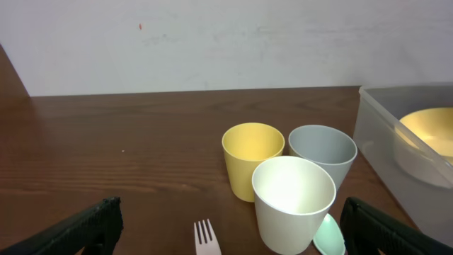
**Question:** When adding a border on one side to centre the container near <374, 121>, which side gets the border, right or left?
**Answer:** Right

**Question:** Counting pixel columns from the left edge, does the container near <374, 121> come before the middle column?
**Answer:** No

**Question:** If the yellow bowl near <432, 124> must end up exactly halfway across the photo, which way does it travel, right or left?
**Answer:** Left

